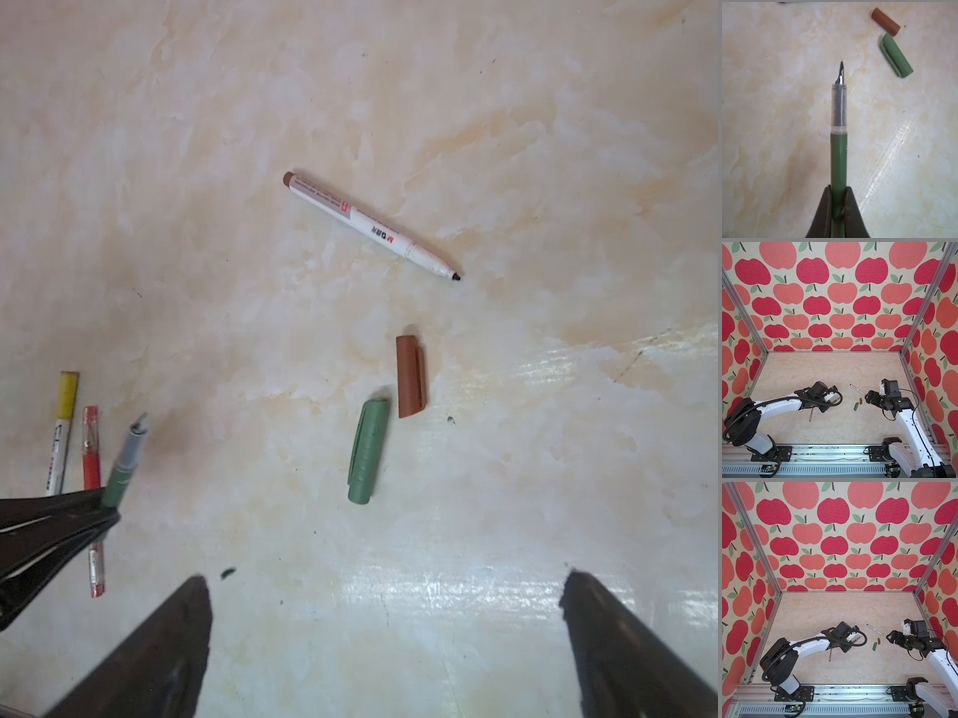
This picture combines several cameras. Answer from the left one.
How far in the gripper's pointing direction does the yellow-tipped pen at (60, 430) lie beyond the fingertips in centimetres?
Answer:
25.1 cm
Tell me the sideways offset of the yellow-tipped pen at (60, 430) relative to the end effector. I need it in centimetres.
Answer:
left by 29.0 cm
